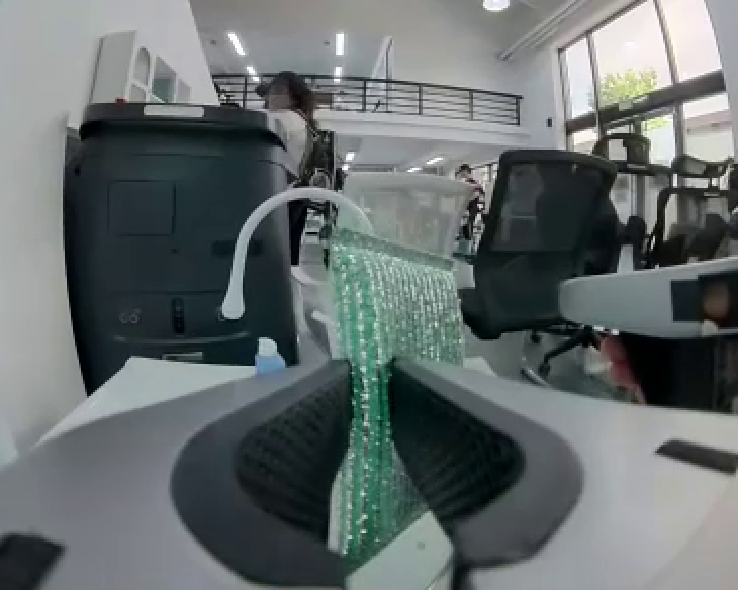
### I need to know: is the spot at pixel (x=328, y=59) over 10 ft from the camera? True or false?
true

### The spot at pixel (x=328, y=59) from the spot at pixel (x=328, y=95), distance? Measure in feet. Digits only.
2.4

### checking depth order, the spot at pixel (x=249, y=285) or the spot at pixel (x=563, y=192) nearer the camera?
spot at pixel (x=249, y=285)

